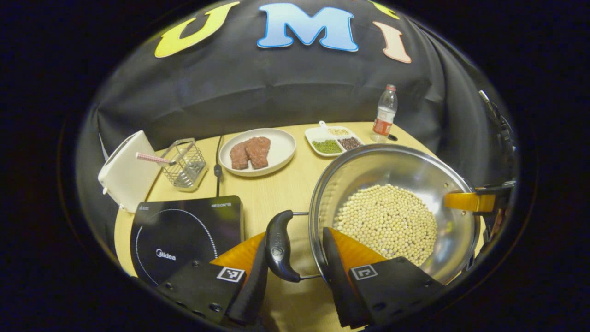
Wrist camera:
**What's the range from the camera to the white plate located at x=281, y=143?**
Roughly 44.6 centimeters.

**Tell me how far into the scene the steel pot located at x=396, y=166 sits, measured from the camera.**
21.5 centimeters.

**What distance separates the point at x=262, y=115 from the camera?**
That's 50.9 centimeters.

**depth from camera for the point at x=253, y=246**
It's about 10.5 centimeters away.

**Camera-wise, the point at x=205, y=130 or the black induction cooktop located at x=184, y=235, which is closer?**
It's the black induction cooktop located at x=184, y=235.

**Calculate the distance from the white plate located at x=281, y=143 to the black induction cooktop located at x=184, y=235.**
I get 37.8 centimeters.

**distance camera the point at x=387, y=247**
The point at x=387, y=247 sits about 14.8 centimeters away.

